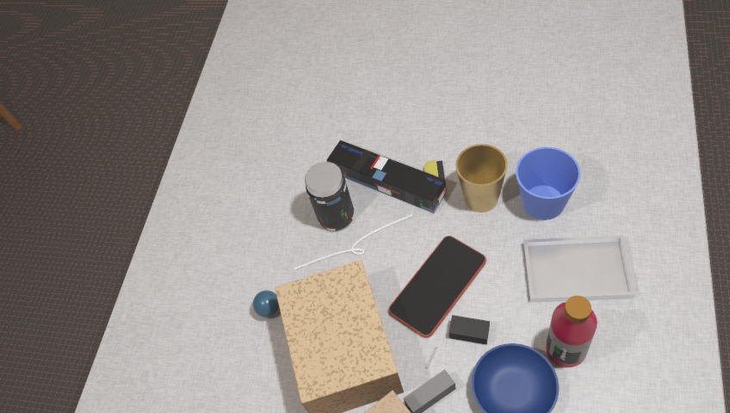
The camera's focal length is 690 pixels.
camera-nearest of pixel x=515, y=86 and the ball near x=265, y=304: the ball near x=265, y=304
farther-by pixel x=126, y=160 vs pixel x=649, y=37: 1.026 m
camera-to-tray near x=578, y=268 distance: 0.989 m
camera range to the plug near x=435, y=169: 1.110 m
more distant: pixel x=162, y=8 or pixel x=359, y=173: pixel x=162, y=8
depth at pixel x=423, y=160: 1.132 m
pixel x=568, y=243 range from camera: 1.010 m
